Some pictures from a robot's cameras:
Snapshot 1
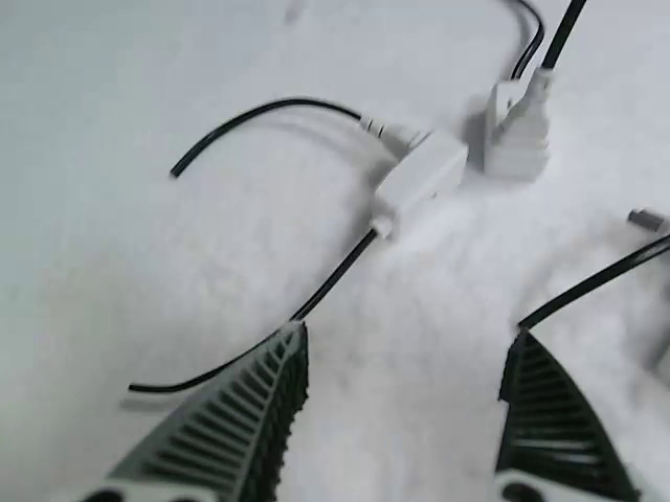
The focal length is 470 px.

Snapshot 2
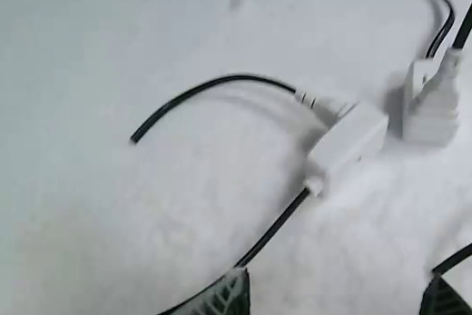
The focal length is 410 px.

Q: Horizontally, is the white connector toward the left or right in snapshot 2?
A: right
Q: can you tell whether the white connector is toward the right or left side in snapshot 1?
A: right
